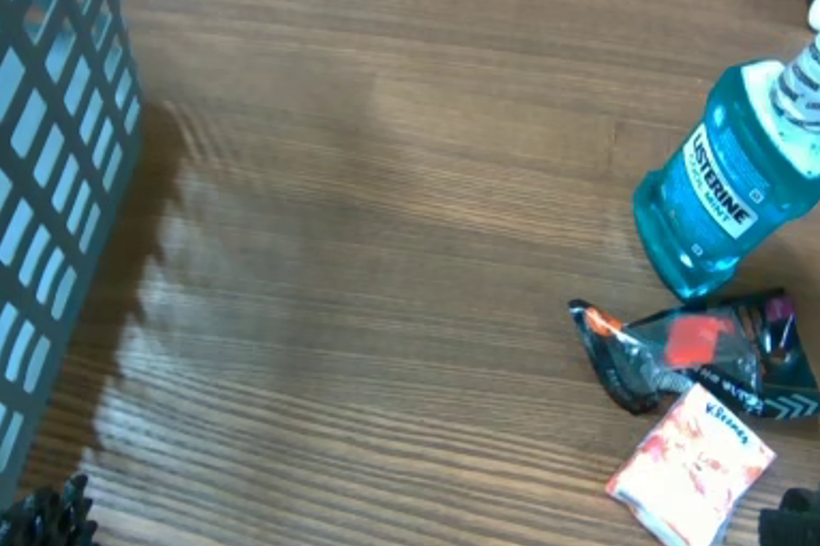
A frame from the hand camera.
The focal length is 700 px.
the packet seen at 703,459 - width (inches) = 2.9
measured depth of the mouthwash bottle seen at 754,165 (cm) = 31.5
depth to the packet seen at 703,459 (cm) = 34.7
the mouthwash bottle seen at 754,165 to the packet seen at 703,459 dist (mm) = 146
